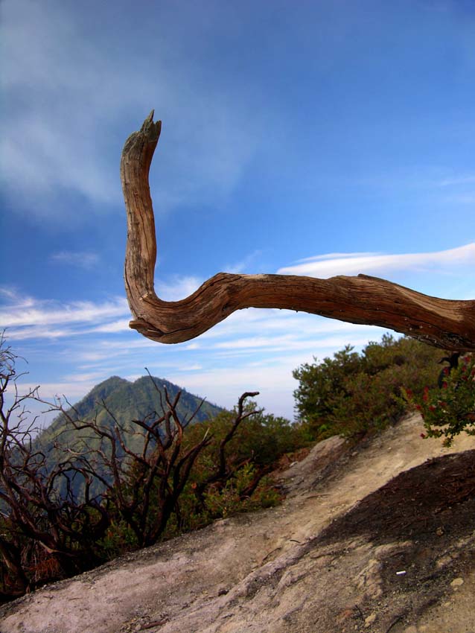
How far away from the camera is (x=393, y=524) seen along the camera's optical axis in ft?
17.1

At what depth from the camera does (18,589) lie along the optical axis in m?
6.80

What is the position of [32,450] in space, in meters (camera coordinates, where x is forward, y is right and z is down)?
(7.96, -3.46, 2.26)

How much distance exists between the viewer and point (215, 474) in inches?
332

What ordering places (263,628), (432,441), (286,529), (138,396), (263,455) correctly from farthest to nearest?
(138,396), (263,455), (432,441), (286,529), (263,628)

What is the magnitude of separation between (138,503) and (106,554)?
89 cm

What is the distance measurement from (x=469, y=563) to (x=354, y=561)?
3.54 ft

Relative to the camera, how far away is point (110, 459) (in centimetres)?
845

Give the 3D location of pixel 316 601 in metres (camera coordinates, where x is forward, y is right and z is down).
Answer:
(4.00, 0.67, 2.41)

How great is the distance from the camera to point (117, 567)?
20.5 feet

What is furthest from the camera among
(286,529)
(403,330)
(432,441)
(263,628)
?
(432,441)

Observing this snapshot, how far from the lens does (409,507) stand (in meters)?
5.54

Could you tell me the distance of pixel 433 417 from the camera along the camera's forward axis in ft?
17.5

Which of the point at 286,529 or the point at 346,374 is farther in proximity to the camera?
the point at 346,374

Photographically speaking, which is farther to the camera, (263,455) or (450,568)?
(263,455)

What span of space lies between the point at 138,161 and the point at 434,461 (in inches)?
229

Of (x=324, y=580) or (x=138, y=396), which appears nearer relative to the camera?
(x=324, y=580)

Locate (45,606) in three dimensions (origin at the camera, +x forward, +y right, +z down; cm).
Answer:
(557, -226, 342)

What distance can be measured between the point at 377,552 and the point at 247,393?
3.55m

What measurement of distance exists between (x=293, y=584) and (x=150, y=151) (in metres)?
4.27

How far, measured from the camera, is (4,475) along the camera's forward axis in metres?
6.60

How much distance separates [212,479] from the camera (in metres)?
8.32

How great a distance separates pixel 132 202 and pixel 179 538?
511cm
